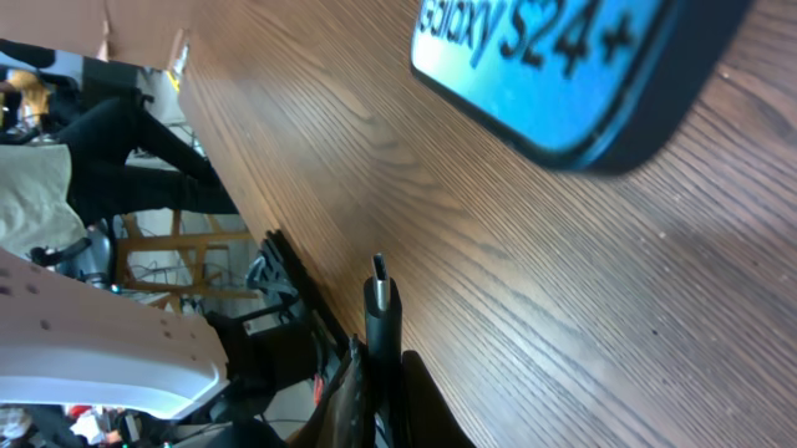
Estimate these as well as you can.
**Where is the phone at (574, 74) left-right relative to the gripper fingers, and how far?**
From here, 2.0 centimetres to the right.

